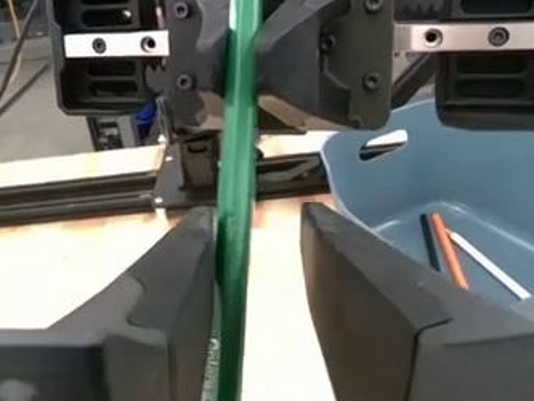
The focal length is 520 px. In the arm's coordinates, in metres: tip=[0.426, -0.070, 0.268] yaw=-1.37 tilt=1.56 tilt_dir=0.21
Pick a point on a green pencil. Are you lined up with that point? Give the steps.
Green pencil: pixel (236, 186)
Going straight down, the gripper lands at: (255, 226)
Error right in the image ≈ -0.003 m
Error up in the image ≈ -0.003 m
Image right, in the arm's axes = (cos(yaw), sin(yaw)) = (cos(-1.37), sin(-1.37)) = (0.199, -0.980)
Image up, in the arm's axes = (-sin(yaw), cos(yaw)) = (0.980, 0.199)
Move = error right · image right + error up · image up = -0.003 · (0.199, -0.980) + (-0.003) · (0.980, 0.199) = (-0.004, 0.002) m
Target = tip + move = (0.426, -0.070) + (-0.004, 0.002) = (0.422, -0.068) m
Distance to move = √((-0.004)² + 0.002²) = 0.004 m
Lined up (within 0.02 m)? 0.004 < 0.02, so yes
